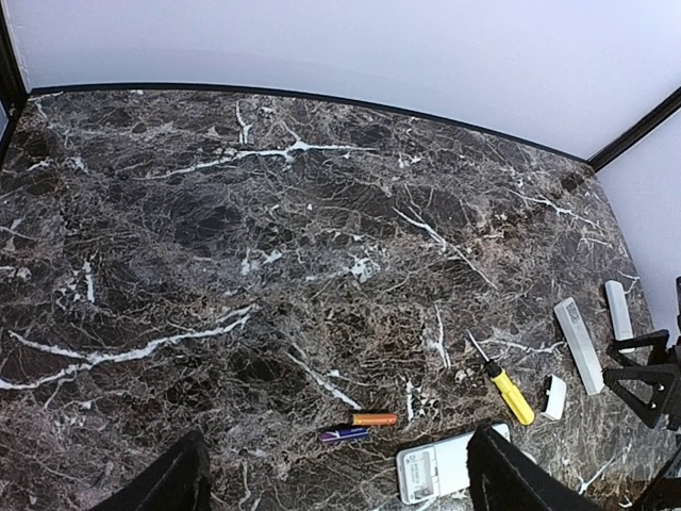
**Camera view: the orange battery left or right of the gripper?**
right

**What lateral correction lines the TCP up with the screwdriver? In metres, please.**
right by 0.196m

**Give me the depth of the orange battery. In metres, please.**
0.301m

